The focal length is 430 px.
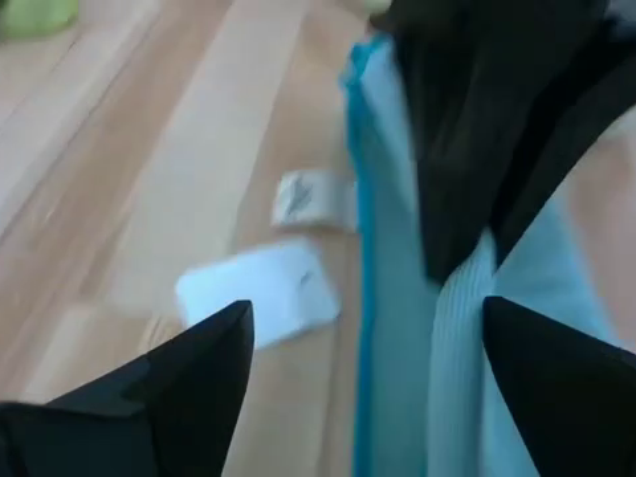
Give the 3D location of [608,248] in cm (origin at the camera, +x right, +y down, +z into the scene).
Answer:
(11.9, 0.4, 17.2)

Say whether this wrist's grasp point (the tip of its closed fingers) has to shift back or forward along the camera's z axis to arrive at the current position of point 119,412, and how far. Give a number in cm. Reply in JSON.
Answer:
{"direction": "back", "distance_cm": 5.6}

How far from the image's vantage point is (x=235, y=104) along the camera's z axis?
0.674 ft

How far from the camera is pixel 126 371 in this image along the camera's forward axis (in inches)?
2.65

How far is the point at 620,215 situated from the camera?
0.601 ft

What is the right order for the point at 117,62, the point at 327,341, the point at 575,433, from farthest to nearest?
the point at 117,62 → the point at 327,341 → the point at 575,433

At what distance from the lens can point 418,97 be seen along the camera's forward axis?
0.122 m

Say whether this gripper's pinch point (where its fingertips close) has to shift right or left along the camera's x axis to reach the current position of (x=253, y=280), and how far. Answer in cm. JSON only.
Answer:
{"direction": "left", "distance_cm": 3.5}

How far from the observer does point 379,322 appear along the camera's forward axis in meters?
0.144

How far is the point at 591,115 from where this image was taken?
0.341 feet

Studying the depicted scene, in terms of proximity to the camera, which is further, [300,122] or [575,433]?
[300,122]

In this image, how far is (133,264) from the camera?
0.152 metres

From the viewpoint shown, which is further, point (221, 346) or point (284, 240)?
point (284, 240)

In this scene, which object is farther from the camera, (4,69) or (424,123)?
(4,69)

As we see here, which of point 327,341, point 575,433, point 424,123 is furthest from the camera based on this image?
point 327,341

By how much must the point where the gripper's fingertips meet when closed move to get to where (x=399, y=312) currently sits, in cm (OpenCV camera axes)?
(1.6, 0.5, 3.7)

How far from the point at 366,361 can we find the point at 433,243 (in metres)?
0.044

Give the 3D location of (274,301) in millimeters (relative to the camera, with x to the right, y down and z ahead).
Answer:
(-15, 22, 147)

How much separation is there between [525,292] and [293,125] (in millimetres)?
122

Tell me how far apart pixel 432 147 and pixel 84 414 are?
0.332ft

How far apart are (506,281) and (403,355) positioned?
0.161 feet

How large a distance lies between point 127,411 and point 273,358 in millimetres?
83

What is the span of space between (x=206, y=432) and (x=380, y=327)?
7.9 centimetres

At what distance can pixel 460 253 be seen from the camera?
4.66 inches

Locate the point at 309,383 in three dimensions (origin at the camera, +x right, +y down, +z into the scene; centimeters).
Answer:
(-0.3, 4.5, 13.2)

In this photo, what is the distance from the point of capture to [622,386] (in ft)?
0.200

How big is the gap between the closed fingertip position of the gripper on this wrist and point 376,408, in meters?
0.037
